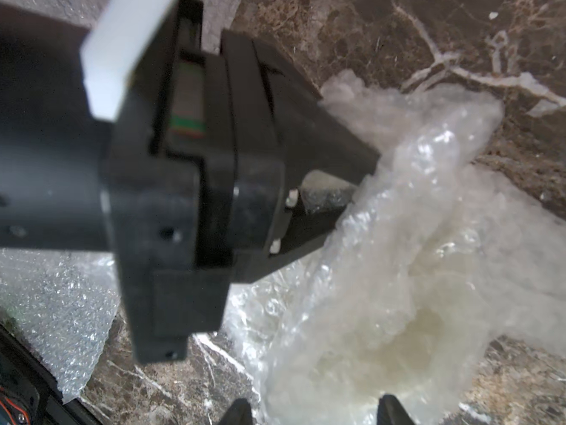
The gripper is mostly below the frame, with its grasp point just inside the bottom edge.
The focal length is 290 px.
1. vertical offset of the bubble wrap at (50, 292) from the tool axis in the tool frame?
Down by 83 millimeters.
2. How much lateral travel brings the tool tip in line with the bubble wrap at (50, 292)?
Left by 279 millimeters.
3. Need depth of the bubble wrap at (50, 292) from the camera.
About 299 millimeters.
